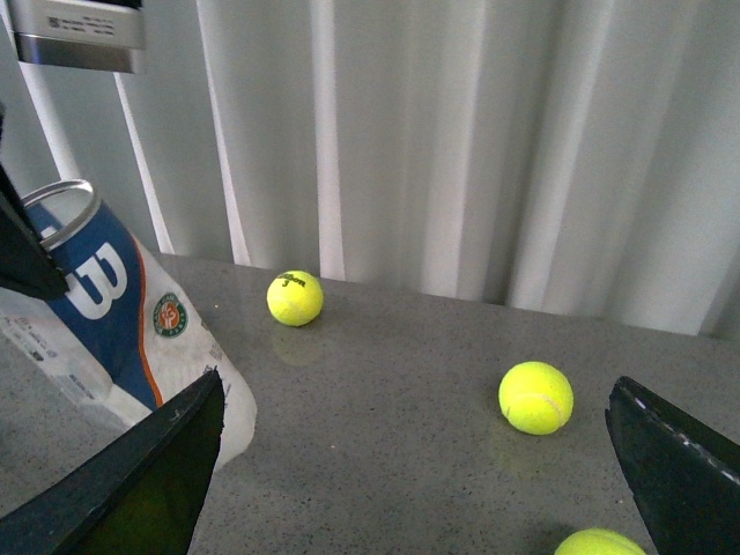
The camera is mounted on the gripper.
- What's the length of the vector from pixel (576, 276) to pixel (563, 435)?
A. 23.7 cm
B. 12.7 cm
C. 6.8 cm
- A. 23.7 cm
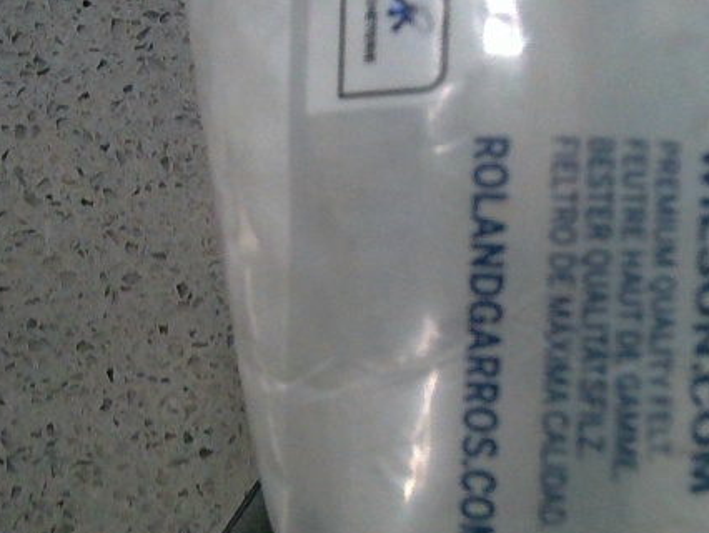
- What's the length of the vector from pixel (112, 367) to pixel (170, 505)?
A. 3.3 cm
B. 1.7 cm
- A. 3.3 cm
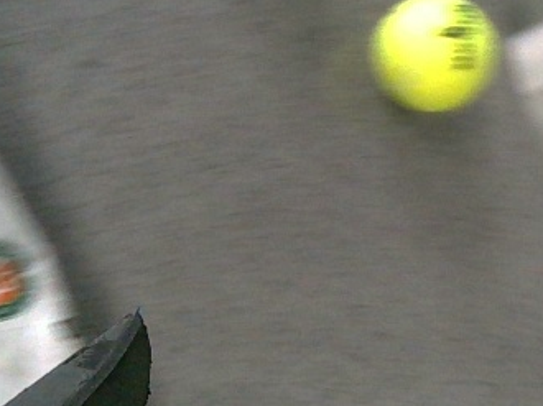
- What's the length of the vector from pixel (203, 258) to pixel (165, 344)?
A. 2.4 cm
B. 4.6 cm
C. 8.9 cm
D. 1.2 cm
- B. 4.6 cm
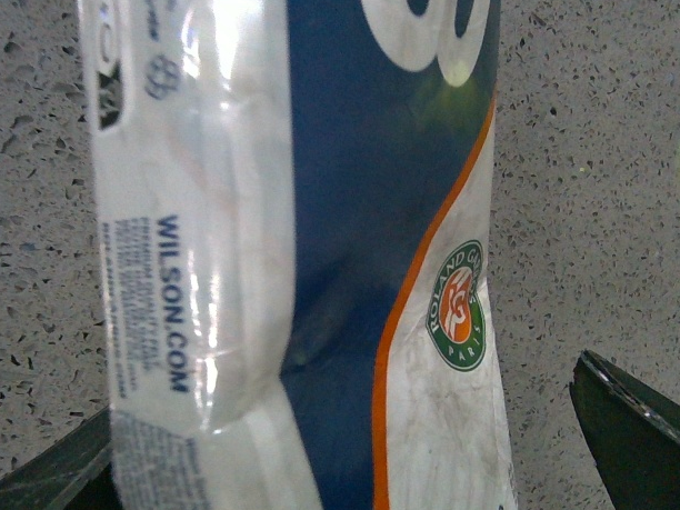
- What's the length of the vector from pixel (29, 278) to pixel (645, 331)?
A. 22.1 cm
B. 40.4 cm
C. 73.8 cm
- A. 22.1 cm
